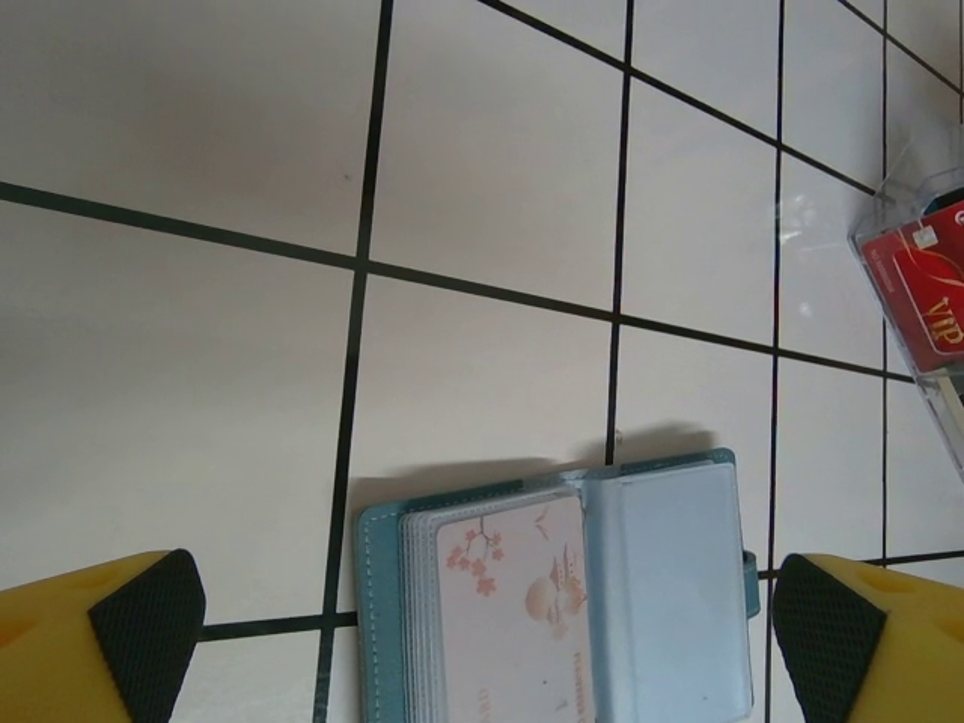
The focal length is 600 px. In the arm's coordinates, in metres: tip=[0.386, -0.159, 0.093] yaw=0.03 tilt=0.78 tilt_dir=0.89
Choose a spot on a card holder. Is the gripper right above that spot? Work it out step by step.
Card holder: pixel (663, 589)
Going straight down, the gripper lands at: (323, 514)
Gap right in the picture ≈ 0.119 m
Gap up in the picture ≈ -0.035 m
Picture right, in the arm's axes = (cos(yaw), sin(yaw)) = (cos(0.03), sin(0.03)) = (1.000, 0.030)
Picture up, in the arm's axes = (-sin(yaw), cos(yaw)) = (-0.030, 1.000)
Move = gap right × picture right + gap up × picture up = 0.119 × (1.000, 0.030) + (-0.035) × (-0.030, 1.000) = (0.120, -0.031) m
Target = tip + move = (0.386, -0.159) + (0.120, -0.031) = (0.506, -0.190) m
Distance to move = √(0.120² + (-0.031)²) = 0.124 m
Lined up (within 0.02 m)? 0.124 ≥ 0.02, so no
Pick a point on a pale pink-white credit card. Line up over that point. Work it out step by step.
Pale pink-white credit card: pixel (512, 604)
Going straight down, the gripper lands at: (323, 514)
Gap right in the picture ≈ 0.053 m
Gap up in the picture ≈ -0.029 m
Picture right, in the arm's axes = (cos(yaw), sin(yaw)) = (cos(0.03), sin(0.03)) = (1.000, 0.030)
Picture up, in the arm's axes = (-sin(yaw), cos(yaw)) = (-0.030, 1.000)
Move = gap right × picture right + gap up × picture up = 0.053 × (1.000, 0.030) + (-0.029) × (-0.030, 1.000) = (0.054, -0.027) m
Target = tip + move = (0.386, -0.159) + (0.054, -0.027) = (0.440, -0.186) m
Distance to move = √(0.054² + (-0.027)²) = 0.060 m
Lined up before moving (within 0.02 m)? 0.060 ≥ 0.02, so no
